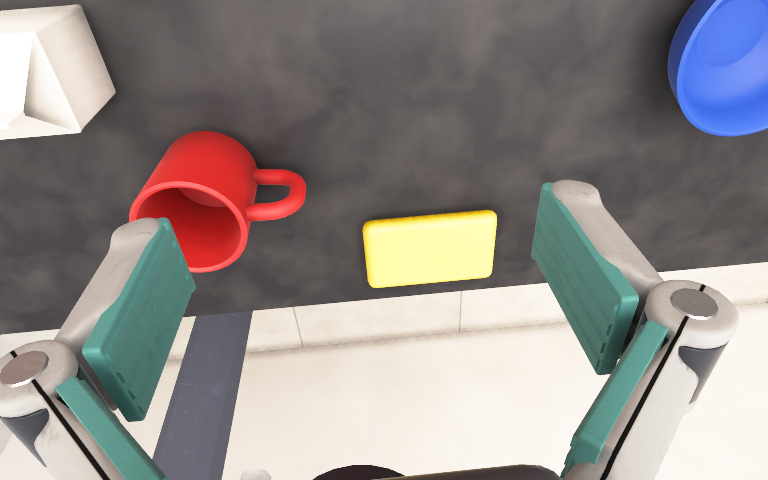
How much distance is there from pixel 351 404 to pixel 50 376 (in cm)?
138.1

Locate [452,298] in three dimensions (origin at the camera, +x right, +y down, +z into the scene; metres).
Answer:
(0.205, 0.175, 1.487)

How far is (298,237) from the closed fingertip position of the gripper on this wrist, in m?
0.282

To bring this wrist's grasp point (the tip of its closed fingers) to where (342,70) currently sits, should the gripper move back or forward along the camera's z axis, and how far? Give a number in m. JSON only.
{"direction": "forward", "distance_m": 0.193}

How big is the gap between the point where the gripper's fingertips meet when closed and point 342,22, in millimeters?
221

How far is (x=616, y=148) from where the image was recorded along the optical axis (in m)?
0.381

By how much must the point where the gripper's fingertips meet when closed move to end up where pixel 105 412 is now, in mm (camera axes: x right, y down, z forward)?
(-40, 30, -54)

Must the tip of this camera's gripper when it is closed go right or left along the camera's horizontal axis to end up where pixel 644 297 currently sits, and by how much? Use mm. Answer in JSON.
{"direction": "right", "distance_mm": 59}

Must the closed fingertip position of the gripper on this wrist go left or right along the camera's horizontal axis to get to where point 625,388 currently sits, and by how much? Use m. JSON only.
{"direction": "right", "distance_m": 0.045}

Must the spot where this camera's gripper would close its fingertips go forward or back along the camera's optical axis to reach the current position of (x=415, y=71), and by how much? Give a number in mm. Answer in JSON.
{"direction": "forward", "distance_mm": 197}

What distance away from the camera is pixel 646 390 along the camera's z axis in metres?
0.079

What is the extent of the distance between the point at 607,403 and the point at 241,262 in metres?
0.379

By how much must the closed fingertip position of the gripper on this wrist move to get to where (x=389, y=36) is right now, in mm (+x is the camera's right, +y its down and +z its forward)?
(10, -129, 182)

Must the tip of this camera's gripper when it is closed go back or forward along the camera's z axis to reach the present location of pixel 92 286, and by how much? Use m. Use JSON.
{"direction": "back", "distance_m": 0.029}

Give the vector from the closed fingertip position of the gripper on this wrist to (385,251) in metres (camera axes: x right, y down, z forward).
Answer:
(0.008, 0.011, 0.271)

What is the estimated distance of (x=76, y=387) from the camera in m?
0.086

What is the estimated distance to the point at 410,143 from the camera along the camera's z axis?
1.199 ft

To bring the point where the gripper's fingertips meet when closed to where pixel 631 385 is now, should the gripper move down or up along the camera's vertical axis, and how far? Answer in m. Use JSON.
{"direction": "down", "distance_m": 0.025}

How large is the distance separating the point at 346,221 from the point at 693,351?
329 mm

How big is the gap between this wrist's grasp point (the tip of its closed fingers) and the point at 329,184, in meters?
0.252
